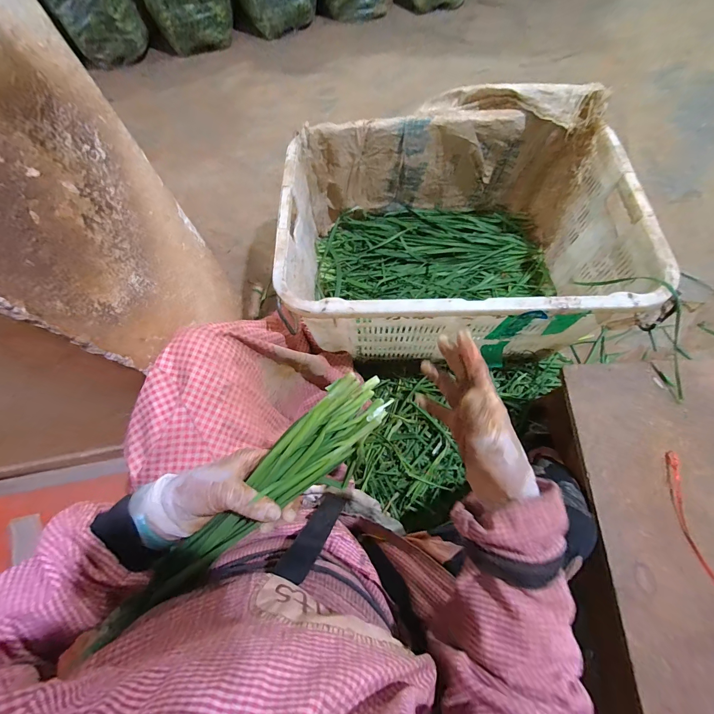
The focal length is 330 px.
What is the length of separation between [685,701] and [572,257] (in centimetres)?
75.1

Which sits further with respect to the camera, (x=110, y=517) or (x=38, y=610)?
(x=110, y=517)

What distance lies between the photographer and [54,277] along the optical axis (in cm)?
29.4

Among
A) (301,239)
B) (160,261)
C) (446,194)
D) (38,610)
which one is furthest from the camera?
(446,194)

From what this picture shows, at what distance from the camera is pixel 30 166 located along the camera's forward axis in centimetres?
29.6

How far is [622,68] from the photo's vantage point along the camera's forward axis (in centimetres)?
113.2

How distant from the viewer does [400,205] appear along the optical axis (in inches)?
33.70

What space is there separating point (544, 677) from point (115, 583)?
340 millimetres

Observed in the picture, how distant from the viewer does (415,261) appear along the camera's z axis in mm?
815

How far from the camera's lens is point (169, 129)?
3.427 ft

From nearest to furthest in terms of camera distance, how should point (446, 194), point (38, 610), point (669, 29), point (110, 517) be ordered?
point (38, 610) → point (110, 517) → point (446, 194) → point (669, 29)

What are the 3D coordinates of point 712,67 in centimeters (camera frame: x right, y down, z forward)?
(122.3, -99.7, 112.2)

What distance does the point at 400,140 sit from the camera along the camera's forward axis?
27.79 inches

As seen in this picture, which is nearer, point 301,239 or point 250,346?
point 250,346

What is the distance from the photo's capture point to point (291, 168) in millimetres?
660

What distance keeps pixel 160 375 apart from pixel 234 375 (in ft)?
0.29

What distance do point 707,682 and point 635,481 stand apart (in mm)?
244

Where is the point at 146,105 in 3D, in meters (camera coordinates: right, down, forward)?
(-0.701, -0.838, 1.087)

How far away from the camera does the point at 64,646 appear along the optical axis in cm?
25.2

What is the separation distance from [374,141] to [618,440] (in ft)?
2.42

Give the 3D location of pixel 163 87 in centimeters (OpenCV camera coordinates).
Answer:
(-72.0, -100.5, 121.5)

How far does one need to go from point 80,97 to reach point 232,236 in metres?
0.68

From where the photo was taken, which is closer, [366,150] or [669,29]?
[366,150]
